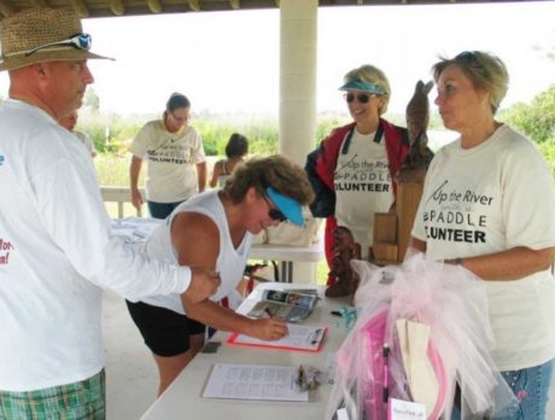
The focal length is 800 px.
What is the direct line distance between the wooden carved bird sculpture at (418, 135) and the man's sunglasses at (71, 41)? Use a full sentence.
The straight-line distance between the wooden carved bird sculpture at (418, 135) and the man's sunglasses at (71, 41) is 1.21 m.
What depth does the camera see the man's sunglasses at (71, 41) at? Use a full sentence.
The estimated depth of the man's sunglasses at (71, 41) from the camera is 2.02 m.
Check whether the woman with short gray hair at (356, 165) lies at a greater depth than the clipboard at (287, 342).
yes
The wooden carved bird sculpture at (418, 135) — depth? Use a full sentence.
The wooden carved bird sculpture at (418, 135) is at a depth of 2.70 m.
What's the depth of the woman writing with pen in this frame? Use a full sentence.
The depth of the woman writing with pen is 2.46 m.
